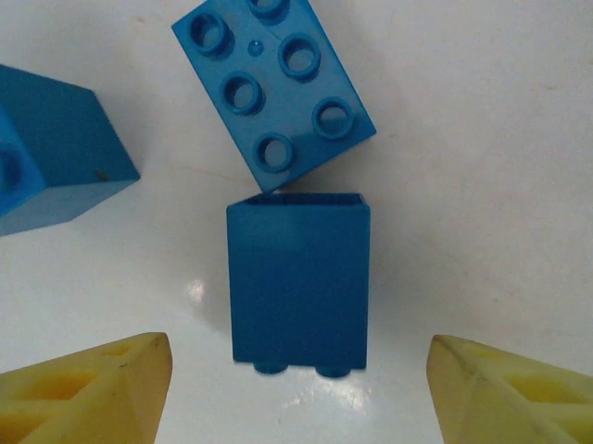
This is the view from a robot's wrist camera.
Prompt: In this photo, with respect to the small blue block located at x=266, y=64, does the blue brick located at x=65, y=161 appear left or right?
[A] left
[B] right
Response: [A] left

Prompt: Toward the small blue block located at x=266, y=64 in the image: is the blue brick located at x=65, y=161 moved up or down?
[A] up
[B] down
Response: [A] up

